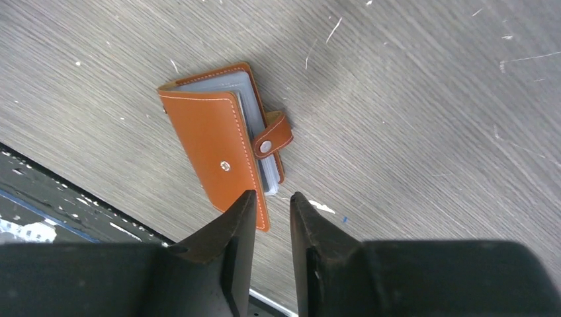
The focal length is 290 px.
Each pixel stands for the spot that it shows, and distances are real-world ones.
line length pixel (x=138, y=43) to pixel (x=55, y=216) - 239 mm.
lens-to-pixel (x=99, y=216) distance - 308 mm.
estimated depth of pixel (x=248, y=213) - 112 mm.
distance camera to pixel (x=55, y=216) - 316 mm.
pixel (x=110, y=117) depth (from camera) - 236 mm.
